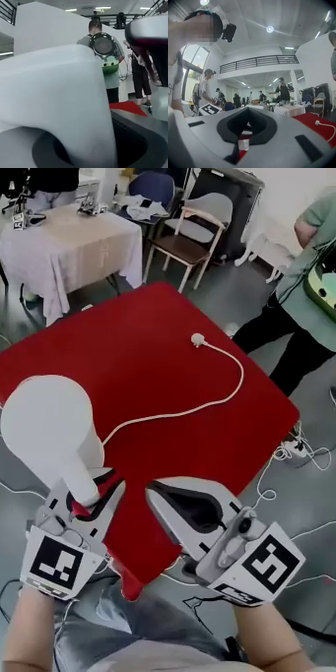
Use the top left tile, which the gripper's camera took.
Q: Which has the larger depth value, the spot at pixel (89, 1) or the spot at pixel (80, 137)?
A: My answer is the spot at pixel (89, 1).
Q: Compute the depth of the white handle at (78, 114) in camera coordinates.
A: About 0.07 meters from the camera.
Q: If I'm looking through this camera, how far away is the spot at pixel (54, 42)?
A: 2.89 meters or so.
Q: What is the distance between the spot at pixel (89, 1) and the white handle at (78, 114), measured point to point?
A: They're about 6.31 meters apart.
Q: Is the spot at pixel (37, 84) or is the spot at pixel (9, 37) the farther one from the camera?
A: The spot at pixel (9, 37).
